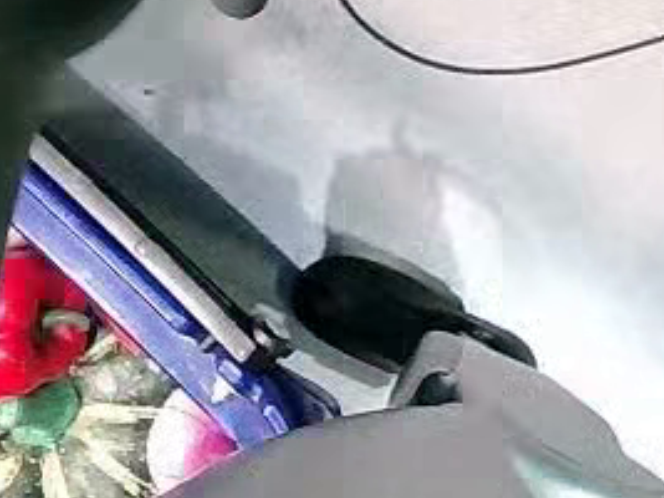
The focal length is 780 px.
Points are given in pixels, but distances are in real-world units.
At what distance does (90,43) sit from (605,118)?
0.574 meters

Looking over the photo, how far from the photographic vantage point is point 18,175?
0.073 metres

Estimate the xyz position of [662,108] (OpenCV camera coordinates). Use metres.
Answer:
(0.251, -0.106, 0.574)

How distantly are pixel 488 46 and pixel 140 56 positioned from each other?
28.5 cm

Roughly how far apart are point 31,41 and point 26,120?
0.035ft

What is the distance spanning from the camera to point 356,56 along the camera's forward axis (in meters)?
0.608

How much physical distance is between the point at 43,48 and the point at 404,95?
0.563 metres

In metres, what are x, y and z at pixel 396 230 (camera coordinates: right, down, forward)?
(0.052, -0.016, 0.626)

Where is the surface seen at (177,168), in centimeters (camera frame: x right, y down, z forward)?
(-12.8, -6.8, 65.9)

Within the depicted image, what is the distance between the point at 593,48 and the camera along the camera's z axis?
1.881ft

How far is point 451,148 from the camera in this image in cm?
60.7

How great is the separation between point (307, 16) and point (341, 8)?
0.029 metres

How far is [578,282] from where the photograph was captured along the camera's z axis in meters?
0.607

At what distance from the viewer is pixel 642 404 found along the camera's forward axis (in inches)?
24.07

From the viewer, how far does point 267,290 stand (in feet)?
2.172

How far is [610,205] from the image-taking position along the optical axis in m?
0.593

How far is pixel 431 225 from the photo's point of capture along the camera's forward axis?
24.41 inches
